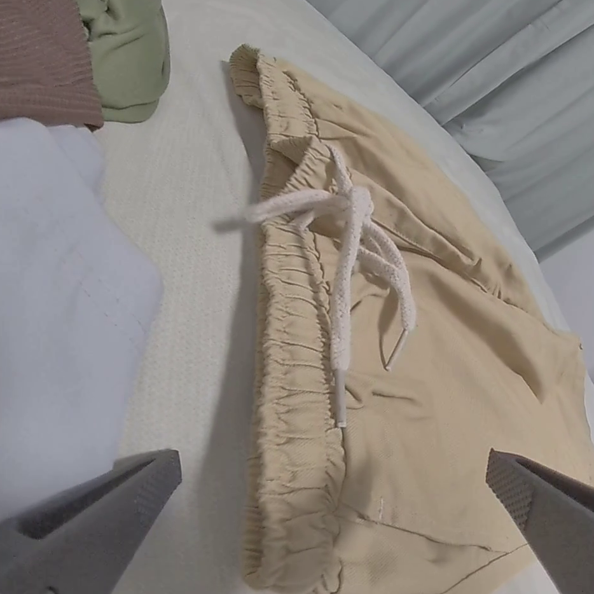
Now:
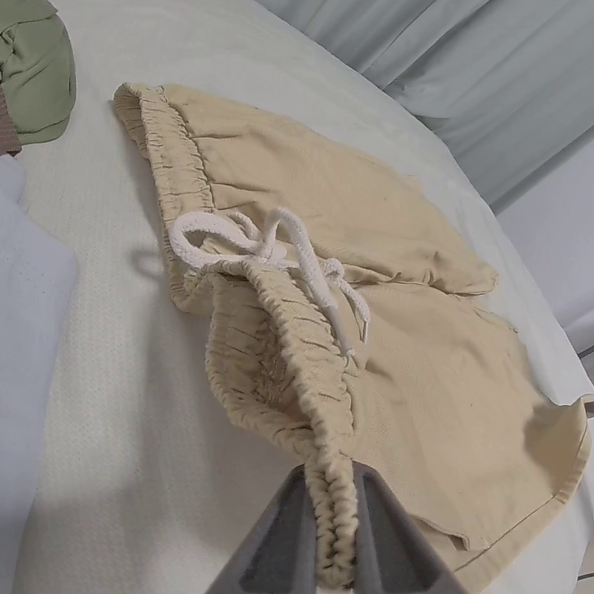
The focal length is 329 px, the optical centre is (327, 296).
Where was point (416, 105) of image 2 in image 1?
[473, 145]
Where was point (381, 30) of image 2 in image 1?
[448, 66]
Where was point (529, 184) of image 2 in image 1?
[573, 236]
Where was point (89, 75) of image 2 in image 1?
[183, 60]
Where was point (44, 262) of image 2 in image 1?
[125, 283]
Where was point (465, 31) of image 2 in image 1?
[529, 76]
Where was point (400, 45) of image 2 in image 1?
[464, 83]
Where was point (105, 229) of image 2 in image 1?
[198, 245]
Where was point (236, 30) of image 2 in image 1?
[318, 46]
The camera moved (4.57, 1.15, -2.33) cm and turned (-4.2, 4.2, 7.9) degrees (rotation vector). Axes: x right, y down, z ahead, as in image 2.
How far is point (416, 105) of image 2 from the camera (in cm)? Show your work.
In image 1: (473, 145)
Lens distortion: too large to triangulate
Depth by eye ≈ 128.0 cm
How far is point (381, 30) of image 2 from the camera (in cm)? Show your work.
In image 1: (448, 66)
Lens distortion: too large to triangulate
Depth by eye ≈ 101.2 cm
